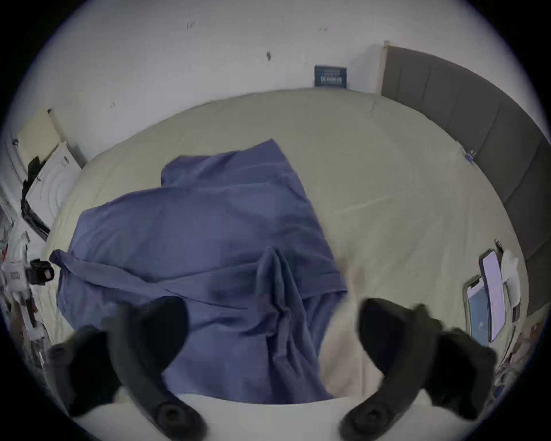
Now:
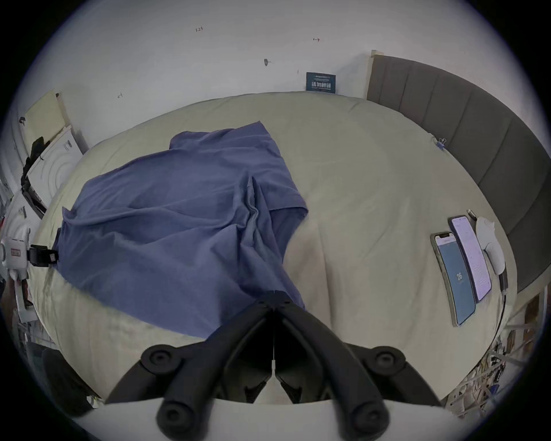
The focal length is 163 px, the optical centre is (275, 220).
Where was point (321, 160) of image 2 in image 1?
[357, 200]
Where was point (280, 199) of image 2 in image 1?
[314, 279]
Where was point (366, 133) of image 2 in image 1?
[398, 148]
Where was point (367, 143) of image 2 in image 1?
[402, 166]
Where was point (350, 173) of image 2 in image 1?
[391, 219]
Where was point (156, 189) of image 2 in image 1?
[153, 245]
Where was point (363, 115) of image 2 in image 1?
[387, 120]
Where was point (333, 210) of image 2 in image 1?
[375, 281]
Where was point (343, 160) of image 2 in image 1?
[381, 198]
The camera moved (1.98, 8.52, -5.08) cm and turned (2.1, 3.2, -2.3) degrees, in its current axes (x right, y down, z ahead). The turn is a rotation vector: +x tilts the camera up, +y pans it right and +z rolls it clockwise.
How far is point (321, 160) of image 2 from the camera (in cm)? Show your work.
Match in image 1: (357, 200)
Lens distortion: too large to triangulate
Estimated depth ~ 25.3 cm
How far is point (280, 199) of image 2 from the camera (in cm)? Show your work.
Match in image 1: (314, 279)
Lens distortion: small
With the camera's turn undone = (314, 279) rotated by (-2.1, -3.2, 2.3) degrees = (302, 286)
Disparity in y = 286 - 199 = 87 px
Pixels from centre = 286 - 220 = 66 px
Depth = (focal length * move down - pixels from centre * move ahead) / disparity = (163 * 8.52 - 66 * (-5.08)) / 87 = (1388.76 - (-335.28)) / 87 = 1724.04 / 87 = 19.8 cm
